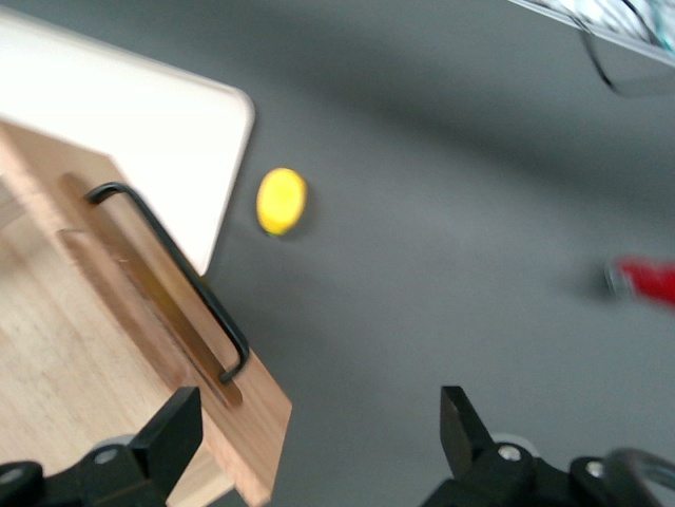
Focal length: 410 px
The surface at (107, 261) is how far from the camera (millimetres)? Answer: Roughly 260 mm from the viewpoint.
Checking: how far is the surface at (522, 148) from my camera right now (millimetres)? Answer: 545 mm from the camera.
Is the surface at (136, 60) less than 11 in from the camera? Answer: no
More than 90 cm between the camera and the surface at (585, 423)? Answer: no
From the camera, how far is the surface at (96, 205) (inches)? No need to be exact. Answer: It's 11 in away.
